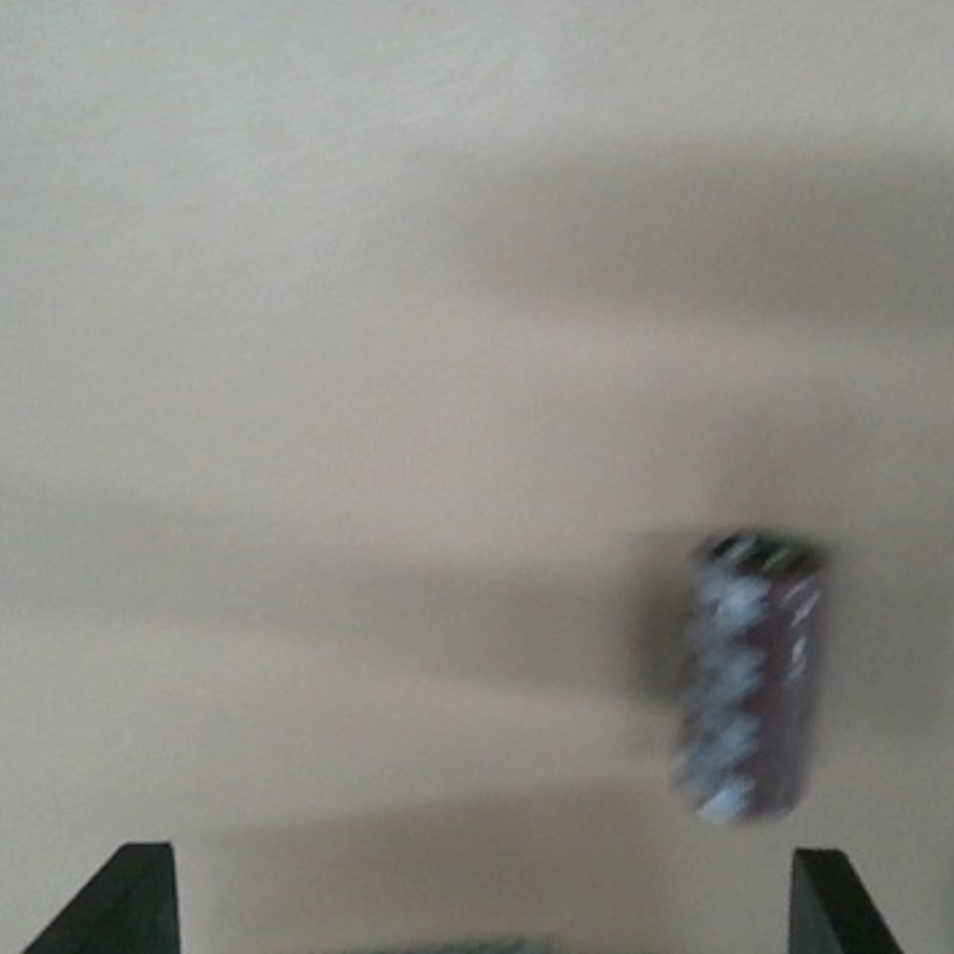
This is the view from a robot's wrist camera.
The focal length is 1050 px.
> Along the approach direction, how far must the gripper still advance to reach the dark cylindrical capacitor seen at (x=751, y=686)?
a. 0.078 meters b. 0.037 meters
a
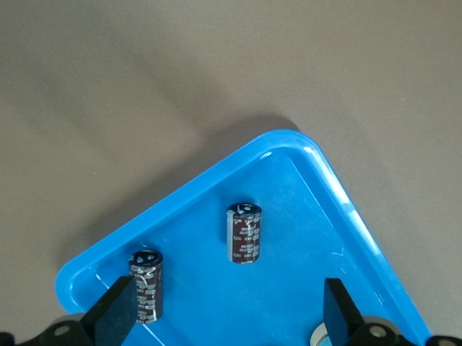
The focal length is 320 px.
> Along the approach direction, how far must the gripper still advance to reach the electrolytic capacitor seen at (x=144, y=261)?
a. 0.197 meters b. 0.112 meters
b
